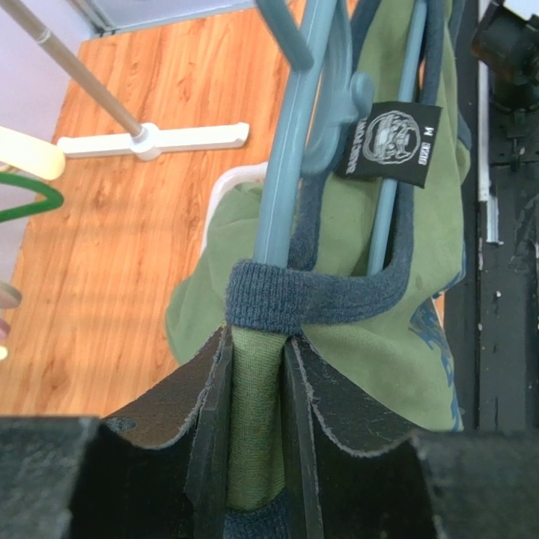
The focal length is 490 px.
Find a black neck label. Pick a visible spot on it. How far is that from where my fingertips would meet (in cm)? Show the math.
Where the fingertips would meet: pixel (259, 336), depth ≈ 14.9 cm
Black neck label: pixel (389, 150), depth ≈ 17.3 cm
Ahead = object depth - fingertip depth = 17.3 - 14.9 = 2.4 cm
Right of the fingertips ≈ 4.6 cm
Down from the fingertips ≈ -6.3 cm
Straight-line distance = √(ahead² + right² + down²) = √(2.4² + 4.6² + (-6.3)²) = 8.2 cm
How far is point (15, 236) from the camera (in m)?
0.847
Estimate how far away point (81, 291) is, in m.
0.777
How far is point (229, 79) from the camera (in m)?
0.813
